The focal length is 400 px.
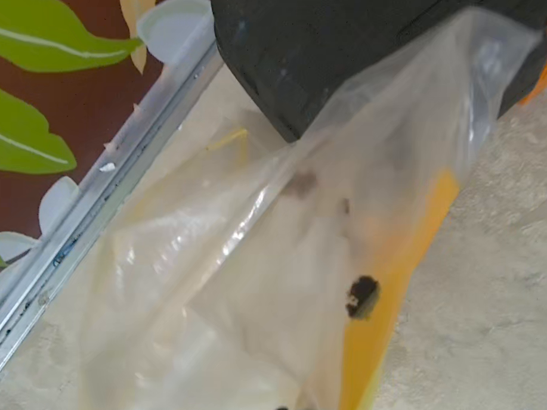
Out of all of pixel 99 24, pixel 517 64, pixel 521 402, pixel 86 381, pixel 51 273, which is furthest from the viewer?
pixel 51 273

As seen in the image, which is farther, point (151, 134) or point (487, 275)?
point (151, 134)

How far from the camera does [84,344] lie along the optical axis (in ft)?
0.749

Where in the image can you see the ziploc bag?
(219, 287)

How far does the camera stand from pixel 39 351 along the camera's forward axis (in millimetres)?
238

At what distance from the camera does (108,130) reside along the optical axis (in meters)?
0.300

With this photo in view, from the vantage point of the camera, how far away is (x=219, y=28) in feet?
0.657

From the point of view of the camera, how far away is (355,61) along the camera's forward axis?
17.2 cm

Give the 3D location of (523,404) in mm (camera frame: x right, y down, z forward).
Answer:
(120, 90, 186)

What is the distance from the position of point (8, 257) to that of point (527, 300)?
32.0 centimetres

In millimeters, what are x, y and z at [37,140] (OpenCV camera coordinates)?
(-145, -37, 257)

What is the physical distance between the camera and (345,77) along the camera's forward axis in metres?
0.171

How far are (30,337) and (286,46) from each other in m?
0.211

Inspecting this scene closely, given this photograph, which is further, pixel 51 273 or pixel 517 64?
pixel 51 273

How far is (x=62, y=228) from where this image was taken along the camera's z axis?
0.299m

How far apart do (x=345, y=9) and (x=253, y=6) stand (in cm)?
4.3

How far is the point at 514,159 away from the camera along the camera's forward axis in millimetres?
215

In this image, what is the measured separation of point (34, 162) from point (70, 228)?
5.4 centimetres
